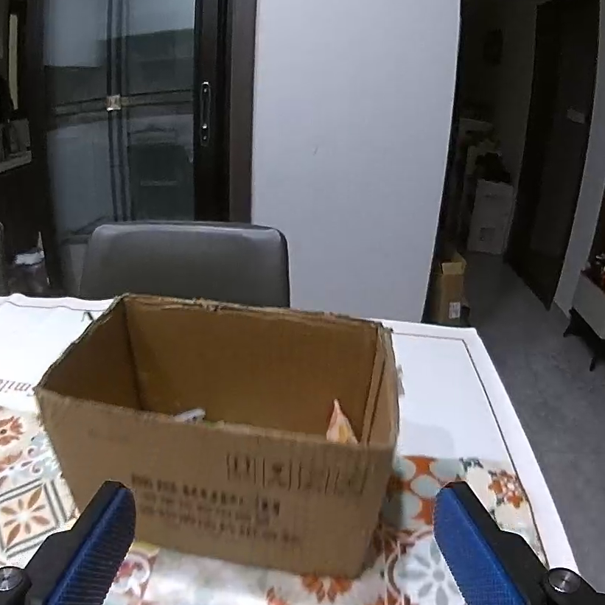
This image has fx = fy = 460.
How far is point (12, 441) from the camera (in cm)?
42.9
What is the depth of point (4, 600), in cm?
6.4
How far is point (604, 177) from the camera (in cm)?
179.6
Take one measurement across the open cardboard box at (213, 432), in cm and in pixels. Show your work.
Actual size ≈ 20.3 cm
Edges: (190, 553), (238, 304)
Size in the image = √((238 - 190)² + (553 - 304)²) = 254 px
